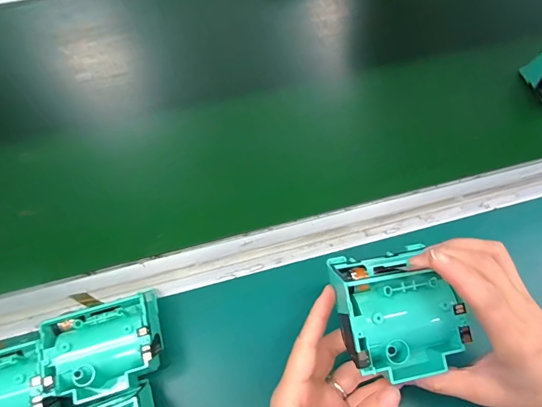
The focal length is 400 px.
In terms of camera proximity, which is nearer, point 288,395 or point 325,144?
point 288,395

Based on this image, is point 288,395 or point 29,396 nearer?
point 288,395

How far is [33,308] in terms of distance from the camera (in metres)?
0.35

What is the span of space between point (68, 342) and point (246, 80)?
2.344 ft

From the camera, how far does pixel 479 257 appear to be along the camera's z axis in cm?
21.3

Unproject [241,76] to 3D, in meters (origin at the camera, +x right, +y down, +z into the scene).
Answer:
(-0.058, -0.272, 0.900)

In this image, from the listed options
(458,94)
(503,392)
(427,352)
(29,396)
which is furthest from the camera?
(458,94)

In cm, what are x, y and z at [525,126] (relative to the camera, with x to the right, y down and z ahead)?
(41.3, -12.5, 62.0)

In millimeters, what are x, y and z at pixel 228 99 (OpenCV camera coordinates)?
(-90, -227, 921)

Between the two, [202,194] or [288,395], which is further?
[202,194]

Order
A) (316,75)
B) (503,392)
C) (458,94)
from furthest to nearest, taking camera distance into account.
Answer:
(316,75)
(458,94)
(503,392)

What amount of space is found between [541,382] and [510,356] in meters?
0.02

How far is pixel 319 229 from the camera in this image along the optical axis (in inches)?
14.45

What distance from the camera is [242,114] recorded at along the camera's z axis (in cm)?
91.3

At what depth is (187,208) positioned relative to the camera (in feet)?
3.12

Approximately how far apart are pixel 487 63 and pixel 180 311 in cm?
62.7

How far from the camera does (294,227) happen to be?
369 mm

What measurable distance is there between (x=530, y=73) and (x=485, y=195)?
171 millimetres

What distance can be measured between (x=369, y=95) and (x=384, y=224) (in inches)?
20.45

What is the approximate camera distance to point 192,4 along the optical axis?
0.85m

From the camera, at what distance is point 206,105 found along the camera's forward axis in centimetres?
94.7

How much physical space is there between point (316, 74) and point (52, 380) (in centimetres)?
72.7

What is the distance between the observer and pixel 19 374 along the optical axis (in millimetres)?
282
